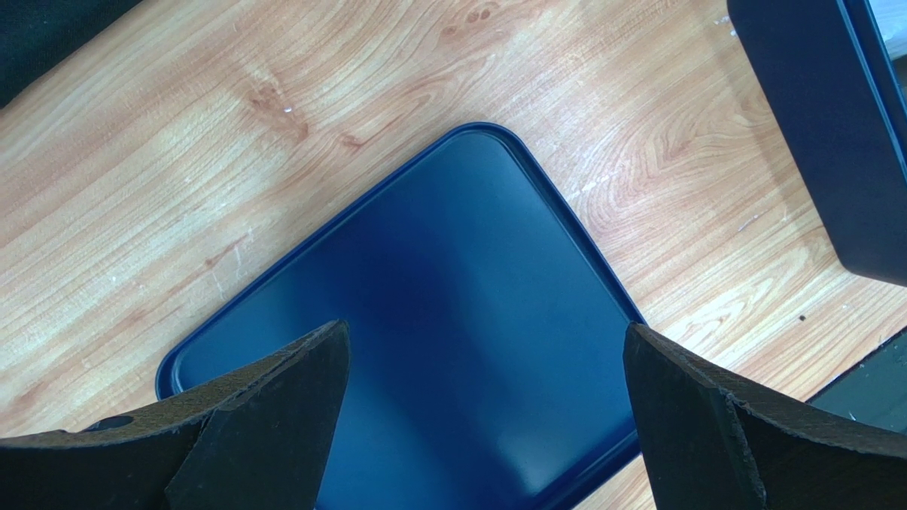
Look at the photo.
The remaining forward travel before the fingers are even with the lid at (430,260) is 6.3 centimetres.
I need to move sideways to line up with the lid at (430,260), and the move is 2.5 centimetres to the left.
